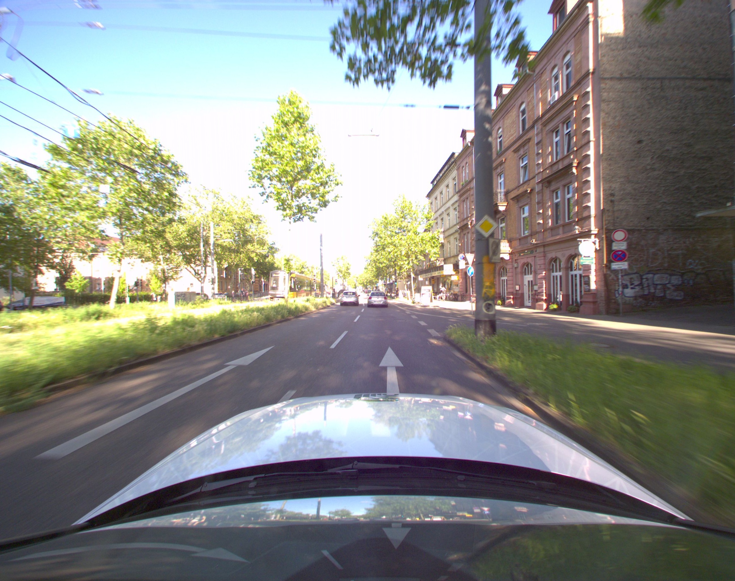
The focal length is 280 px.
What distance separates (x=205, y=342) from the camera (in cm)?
733

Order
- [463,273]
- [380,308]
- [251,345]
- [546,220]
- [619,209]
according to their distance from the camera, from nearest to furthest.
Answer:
[251,345] → [619,209] → [546,220] → [380,308] → [463,273]

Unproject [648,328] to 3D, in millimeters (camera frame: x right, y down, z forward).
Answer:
(9760, 1375, 9734)

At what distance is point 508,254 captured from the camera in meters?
21.5

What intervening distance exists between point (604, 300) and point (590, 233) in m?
3.44

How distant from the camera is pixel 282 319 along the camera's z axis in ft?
41.5

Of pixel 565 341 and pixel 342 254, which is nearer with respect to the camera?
pixel 565 341

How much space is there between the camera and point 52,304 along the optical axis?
107ft

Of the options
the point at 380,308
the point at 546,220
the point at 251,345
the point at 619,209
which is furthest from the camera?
the point at 380,308

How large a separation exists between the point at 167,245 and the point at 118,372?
44.4 metres

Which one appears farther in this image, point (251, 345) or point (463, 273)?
point (463, 273)

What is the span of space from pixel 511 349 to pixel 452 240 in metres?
30.4

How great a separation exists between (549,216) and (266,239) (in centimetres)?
5060

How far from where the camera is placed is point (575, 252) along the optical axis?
15.4 meters

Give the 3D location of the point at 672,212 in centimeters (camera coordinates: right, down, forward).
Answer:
(1510, -381, 1385)

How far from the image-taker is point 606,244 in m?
13.6

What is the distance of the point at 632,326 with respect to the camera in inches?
408

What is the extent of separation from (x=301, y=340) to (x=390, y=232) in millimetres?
27917

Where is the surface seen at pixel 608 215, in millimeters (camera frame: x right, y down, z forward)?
(11749, -3614, 13714)

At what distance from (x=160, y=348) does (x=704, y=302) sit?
22.8 m

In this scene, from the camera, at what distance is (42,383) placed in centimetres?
387

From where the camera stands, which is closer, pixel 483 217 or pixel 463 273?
pixel 483 217

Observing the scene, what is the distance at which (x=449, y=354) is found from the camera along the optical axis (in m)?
6.52
